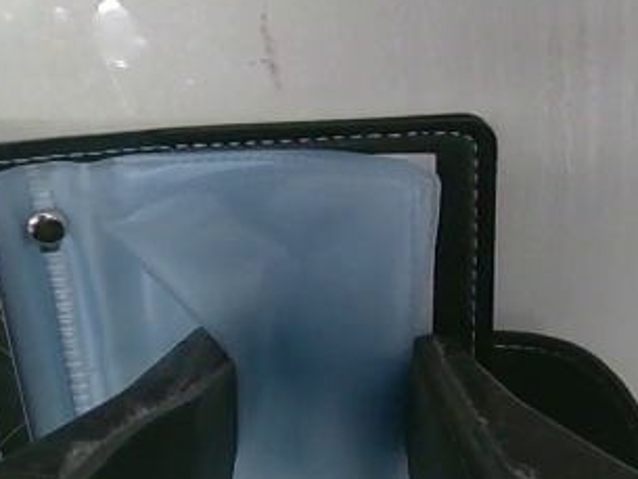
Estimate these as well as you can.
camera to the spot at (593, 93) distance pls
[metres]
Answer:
0.141 m
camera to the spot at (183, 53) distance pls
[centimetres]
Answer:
13.9 cm
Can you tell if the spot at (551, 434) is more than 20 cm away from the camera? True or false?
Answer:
false
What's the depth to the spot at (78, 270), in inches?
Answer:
5.9 in
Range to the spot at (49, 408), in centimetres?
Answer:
15.8 cm
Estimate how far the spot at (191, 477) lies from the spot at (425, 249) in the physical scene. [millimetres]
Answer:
62 mm
